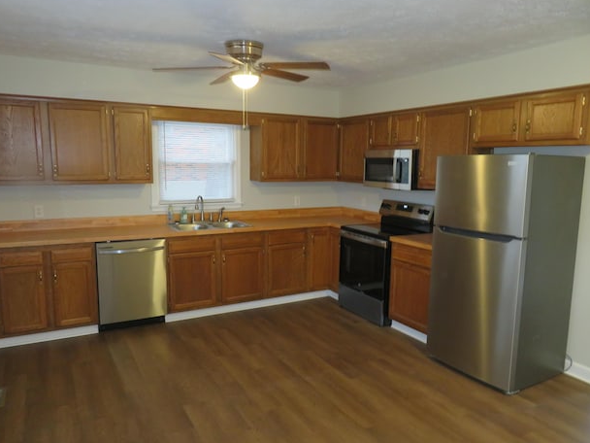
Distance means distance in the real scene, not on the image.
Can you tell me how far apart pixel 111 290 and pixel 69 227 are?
2.68ft

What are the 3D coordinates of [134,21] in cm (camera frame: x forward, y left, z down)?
(286, 103, -128)

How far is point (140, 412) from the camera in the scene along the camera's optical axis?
111 inches

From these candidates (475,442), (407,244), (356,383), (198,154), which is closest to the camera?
(475,442)

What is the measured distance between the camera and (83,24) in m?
2.93

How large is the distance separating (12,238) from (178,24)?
7.75ft

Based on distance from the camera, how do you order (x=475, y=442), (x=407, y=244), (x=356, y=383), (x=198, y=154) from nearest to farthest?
(x=475, y=442) → (x=356, y=383) → (x=407, y=244) → (x=198, y=154)

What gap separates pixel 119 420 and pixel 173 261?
1757mm

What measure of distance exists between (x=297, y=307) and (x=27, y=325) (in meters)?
2.54

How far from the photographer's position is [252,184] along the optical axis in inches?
207

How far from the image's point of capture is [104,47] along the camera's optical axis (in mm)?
3523

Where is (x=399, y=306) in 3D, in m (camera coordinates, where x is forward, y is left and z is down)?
(4.11, -0.97, 0.79)

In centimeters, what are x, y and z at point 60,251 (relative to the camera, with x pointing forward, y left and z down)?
(383, 201, 25)

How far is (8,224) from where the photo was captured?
4080 millimetres

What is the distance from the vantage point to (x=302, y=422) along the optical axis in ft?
9.01

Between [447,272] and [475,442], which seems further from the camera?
[447,272]

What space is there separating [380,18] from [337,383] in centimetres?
249

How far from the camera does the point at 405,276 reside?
13.2ft

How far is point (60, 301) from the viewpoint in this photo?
3885mm

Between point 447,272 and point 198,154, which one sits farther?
point 198,154

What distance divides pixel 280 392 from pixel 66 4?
2.77m

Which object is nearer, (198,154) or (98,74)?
(98,74)

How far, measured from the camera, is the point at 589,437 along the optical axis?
8.55 feet
